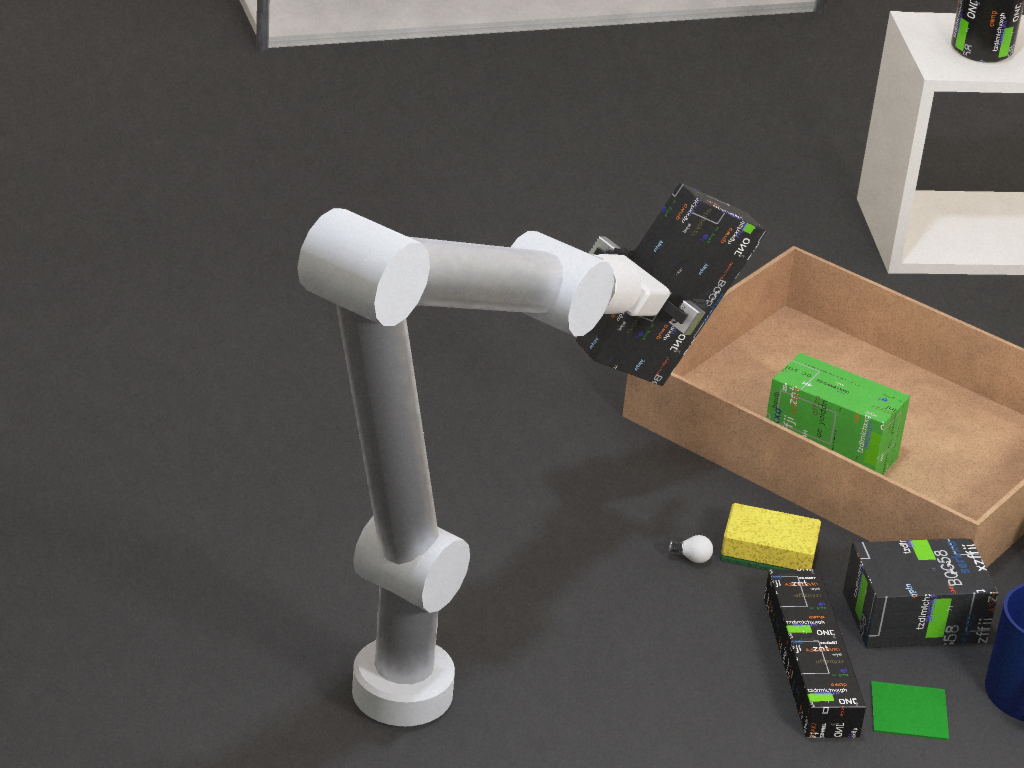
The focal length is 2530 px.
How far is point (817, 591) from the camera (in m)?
2.29
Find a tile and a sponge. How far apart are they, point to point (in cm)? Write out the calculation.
Tile: at (909, 710), depth ≈ 221.8 cm
Sponge: at (769, 539), depth ≈ 236.1 cm
Difference across the image ≈ 17.8 cm
Depth difference = 236.1 − 221.8 = 14.3 cm
Straight-line distance = √(difference across the image² + depth difference²) = √(17.8² + 14.3²) = 22.8 cm
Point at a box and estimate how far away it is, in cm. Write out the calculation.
Location: (919, 593)
Opposite edges: (845, 595), (996, 590)
Apparent span = √((996 − 845)² + (595 − 590)²) = 151 px
True span ≈ 13.9 cm
Depth = focal length × true span ÷ apparent span = 2530 × 13.9 ÷ 151 = 232.9 cm
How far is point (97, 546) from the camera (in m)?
2.32
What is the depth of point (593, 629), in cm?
228.0
